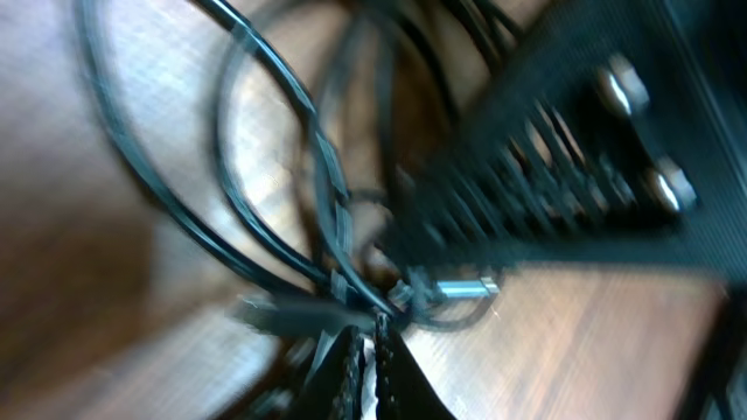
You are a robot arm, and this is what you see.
tool tip to the silver plug located at (468,287) along axis (centimetres): 6.2
hand lateral shift for the silver plug located at (468,287) (centimetres; count right as positive): +4.1
